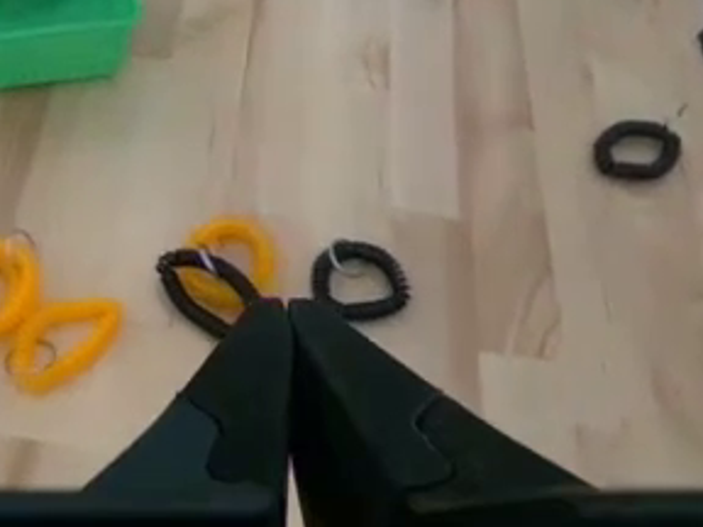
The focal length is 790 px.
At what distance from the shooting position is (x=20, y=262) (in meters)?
0.37

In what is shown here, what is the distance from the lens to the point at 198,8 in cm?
50.7

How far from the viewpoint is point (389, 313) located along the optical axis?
426 millimetres

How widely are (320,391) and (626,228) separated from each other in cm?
44.6

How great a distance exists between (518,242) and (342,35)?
7.01 inches

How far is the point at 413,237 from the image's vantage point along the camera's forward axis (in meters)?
0.46

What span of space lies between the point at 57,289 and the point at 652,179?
36.5cm

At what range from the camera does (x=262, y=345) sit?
0.289ft

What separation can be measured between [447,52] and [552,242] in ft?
0.49

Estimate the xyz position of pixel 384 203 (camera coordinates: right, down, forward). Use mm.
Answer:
(17, -35, 464)

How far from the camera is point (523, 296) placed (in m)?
0.46

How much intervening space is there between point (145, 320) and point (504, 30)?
0.33 m

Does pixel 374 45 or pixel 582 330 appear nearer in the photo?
pixel 582 330

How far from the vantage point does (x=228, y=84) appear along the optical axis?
48.0cm

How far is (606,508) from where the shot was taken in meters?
0.04

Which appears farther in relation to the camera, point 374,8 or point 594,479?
point 374,8

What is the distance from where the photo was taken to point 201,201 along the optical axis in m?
0.43

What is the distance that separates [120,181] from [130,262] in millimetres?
52

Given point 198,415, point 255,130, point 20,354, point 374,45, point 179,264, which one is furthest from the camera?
point 374,45

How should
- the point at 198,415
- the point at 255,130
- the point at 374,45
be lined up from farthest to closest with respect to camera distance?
the point at 374,45 → the point at 255,130 → the point at 198,415

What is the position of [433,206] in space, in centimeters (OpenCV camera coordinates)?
(4.5, -3.4, 47.1)

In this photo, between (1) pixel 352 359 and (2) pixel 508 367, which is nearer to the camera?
(1) pixel 352 359

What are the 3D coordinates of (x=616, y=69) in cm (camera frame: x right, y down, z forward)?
(17.7, -13.3, 56.6)
